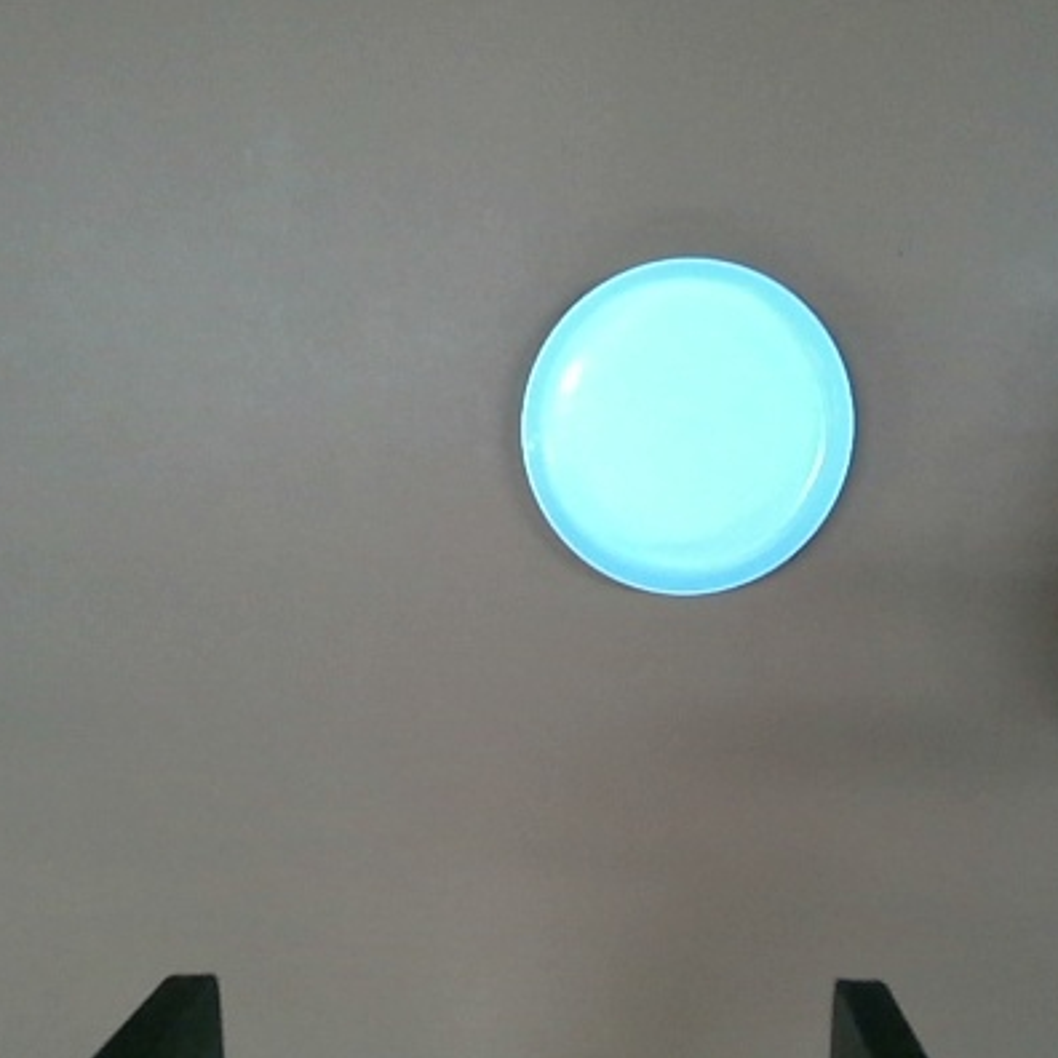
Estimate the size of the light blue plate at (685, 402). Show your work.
True size: about 18.5 cm
Opposite edges: (569, 545), (805, 308)
Apparent size = sqrt((805 - 569)^2 + (545 - 308)^2) = 334 px
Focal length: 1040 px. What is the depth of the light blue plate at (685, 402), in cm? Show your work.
Depth = focal length * true size / apparent size = 1040 * 18.5 / 334 = 57.6 cm
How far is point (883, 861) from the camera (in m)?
0.65
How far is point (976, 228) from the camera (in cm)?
57.0
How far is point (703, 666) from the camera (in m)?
0.63
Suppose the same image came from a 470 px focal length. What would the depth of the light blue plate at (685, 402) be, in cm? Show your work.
Depth = focal length * true size / apparent size = 470 * 18.5 / 334 = 26.0 cm
